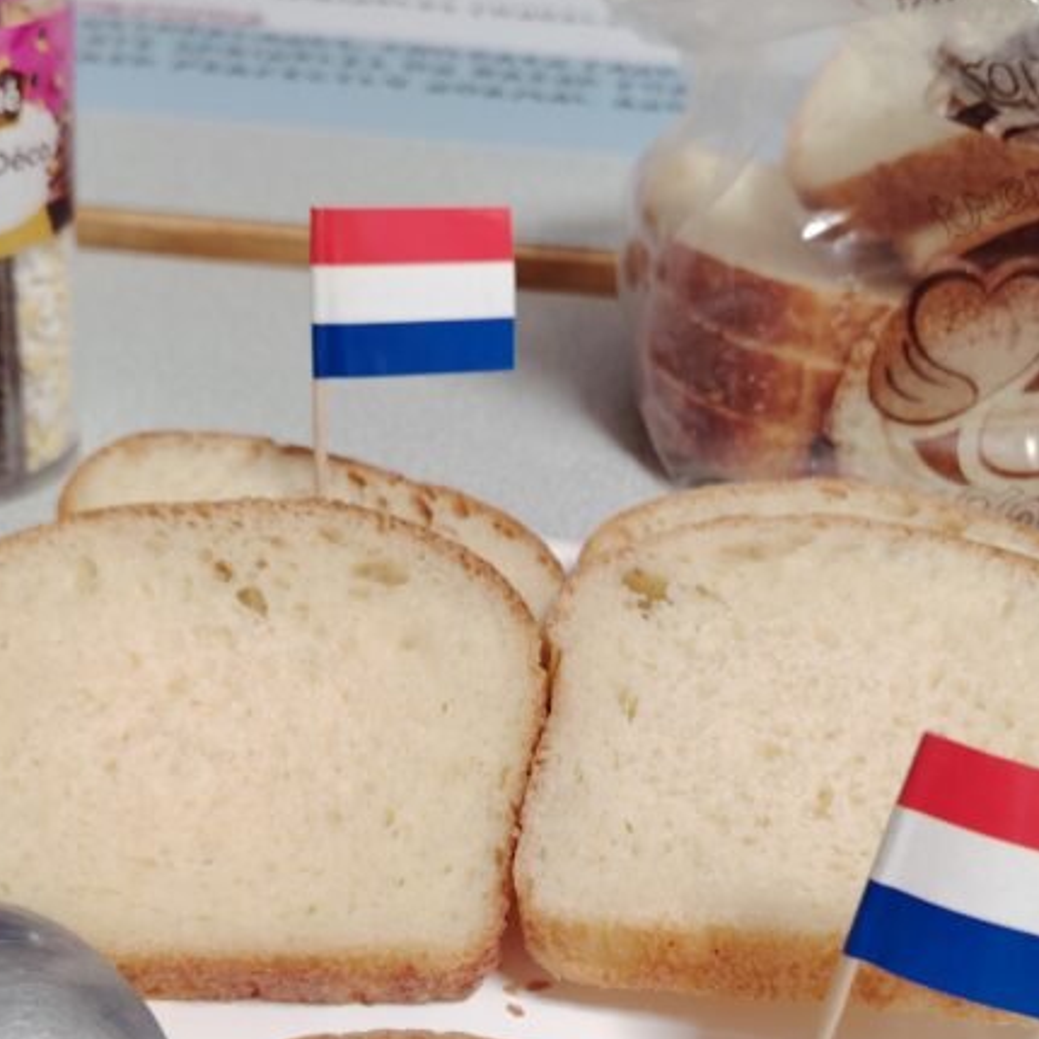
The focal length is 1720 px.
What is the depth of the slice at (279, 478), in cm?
27.6
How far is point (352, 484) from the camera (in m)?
0.27
